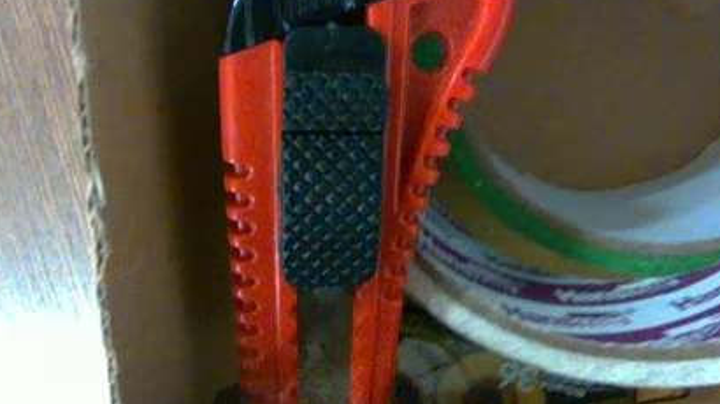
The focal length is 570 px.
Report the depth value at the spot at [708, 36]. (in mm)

144 mm

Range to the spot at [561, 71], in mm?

148 mm

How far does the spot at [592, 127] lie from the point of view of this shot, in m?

0.151 m

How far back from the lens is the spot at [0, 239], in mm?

177 mm

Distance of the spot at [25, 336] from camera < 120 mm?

no

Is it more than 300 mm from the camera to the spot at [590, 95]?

no

